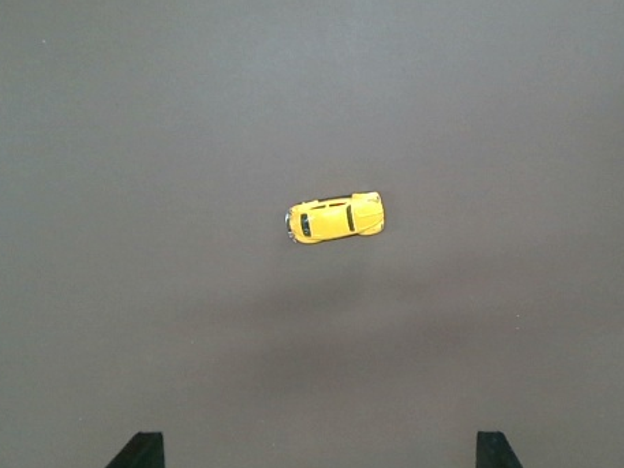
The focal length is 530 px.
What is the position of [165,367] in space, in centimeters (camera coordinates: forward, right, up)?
(65.7, -17.6, -16.3)

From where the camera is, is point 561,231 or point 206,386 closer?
point 561,231

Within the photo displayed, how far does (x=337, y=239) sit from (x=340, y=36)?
225 millimetres

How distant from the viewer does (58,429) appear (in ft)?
2.23

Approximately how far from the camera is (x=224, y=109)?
1.960 feet

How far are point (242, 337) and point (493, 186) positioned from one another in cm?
34.6

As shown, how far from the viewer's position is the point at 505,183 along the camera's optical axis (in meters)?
0.59

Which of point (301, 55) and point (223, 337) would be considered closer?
point (301, 55)

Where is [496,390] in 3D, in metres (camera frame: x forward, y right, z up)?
(0.636, 0.229, -0.195)

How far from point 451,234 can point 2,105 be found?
1.718 feet

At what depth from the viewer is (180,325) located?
64.6cm

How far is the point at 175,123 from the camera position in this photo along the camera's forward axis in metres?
0.60

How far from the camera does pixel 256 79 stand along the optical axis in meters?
0.59

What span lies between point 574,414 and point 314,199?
0.42 metres

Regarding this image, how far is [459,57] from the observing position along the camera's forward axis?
22.45 inches

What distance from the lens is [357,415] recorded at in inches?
25.69

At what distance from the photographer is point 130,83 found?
1.965 ft

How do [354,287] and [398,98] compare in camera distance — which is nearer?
[398,98]

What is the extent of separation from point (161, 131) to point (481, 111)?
1.173ft

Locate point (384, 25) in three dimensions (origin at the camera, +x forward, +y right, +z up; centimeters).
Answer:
(57.0, 7.9, 22.6)

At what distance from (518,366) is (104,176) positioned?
53.8 centimetres
